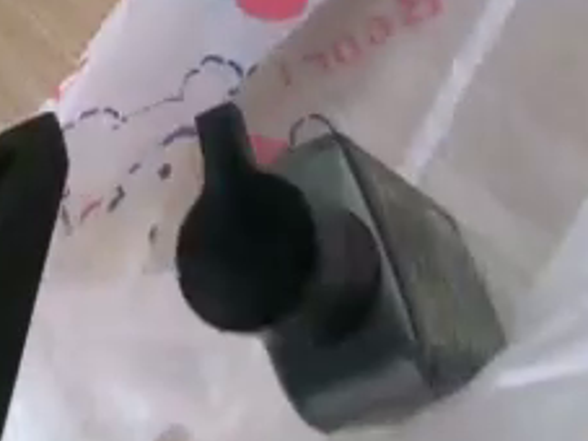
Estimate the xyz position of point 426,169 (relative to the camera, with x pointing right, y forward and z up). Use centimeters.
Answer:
(4.5, 28.3, 1.8)

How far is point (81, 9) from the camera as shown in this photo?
0.365 meters

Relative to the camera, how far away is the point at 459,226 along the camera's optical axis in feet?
0.891

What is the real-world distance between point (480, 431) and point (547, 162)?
0.101 meters

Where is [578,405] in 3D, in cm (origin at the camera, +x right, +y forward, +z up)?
(6.7, 19.8, -4.3)

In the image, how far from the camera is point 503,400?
0.197 m

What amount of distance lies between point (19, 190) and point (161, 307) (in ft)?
0.549

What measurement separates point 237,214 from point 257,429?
104 millimetres

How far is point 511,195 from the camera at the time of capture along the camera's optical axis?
0.267 m

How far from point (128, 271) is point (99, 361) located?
0.132ft

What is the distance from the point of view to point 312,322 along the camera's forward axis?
0.173 metres

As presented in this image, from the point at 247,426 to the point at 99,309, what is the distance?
0.192ft

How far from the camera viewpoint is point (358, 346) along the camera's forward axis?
0.585ft

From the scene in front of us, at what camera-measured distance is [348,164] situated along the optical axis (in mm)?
189

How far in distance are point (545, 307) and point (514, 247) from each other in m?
0.023

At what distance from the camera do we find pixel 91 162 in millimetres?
254

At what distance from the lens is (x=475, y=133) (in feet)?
0.908

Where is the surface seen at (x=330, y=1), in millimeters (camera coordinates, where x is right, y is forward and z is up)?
(13, 298, 79)
